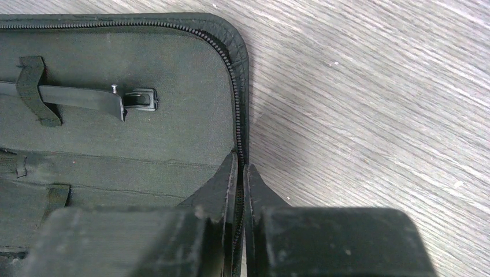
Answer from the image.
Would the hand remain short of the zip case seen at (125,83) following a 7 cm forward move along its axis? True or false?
False

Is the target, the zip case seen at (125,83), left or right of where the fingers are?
Left

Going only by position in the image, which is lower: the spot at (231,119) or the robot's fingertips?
The robot's fingertips

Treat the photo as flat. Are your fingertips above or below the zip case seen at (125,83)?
Below

